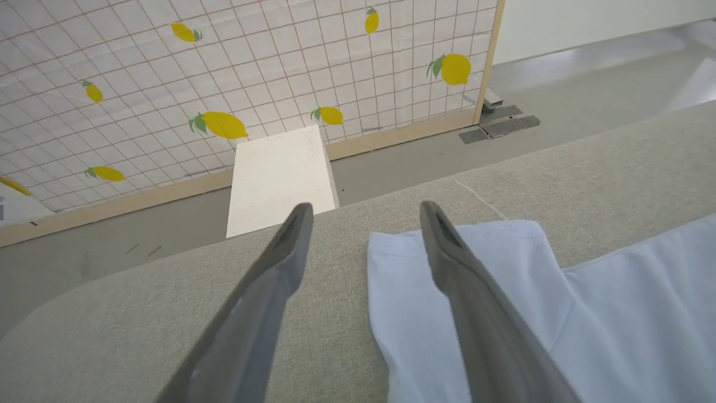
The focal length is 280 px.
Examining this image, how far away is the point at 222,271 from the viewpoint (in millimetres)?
248

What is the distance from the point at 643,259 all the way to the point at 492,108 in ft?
2.42

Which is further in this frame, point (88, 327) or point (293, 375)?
point (88, 327)

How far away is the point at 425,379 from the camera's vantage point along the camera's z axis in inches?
6.48

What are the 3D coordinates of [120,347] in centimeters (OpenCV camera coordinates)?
(-19.1, 12.7, 21.1)

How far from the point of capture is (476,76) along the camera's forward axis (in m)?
0.72

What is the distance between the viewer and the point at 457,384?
16.0 centimetres

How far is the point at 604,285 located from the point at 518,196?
93 millimetres

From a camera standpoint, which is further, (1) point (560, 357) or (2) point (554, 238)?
(2) point (554, 238)

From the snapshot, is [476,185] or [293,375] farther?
[476,185]

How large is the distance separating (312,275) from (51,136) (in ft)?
2.58

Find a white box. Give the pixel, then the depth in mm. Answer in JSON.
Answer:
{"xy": [277, 179], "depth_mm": 626}

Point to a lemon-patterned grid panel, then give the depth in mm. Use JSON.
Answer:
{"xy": [223, 68], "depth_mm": 574}

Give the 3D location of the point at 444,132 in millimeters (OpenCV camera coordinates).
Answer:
(277, -186, 850)

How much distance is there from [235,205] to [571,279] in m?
0.59

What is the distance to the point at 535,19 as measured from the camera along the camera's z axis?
811 mm

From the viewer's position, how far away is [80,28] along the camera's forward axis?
0.46 meters

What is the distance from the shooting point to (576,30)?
2.839ft

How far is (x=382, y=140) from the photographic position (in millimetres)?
819
